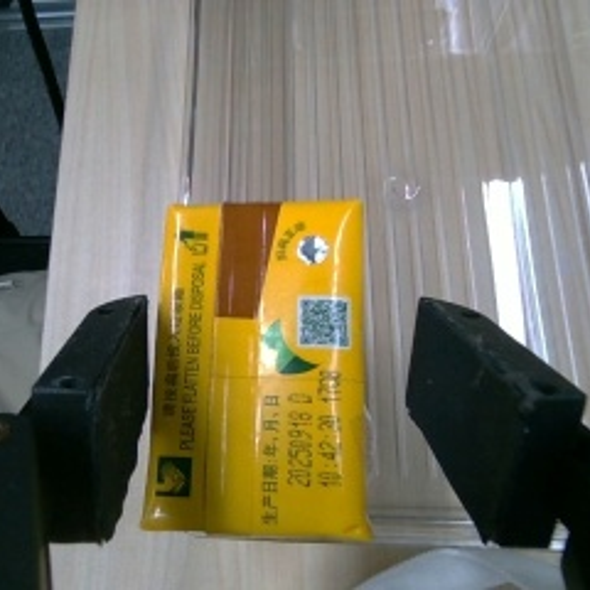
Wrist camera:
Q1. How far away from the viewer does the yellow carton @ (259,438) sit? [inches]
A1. 3.7 inches

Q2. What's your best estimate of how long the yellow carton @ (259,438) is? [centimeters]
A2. 6.1 centimeters

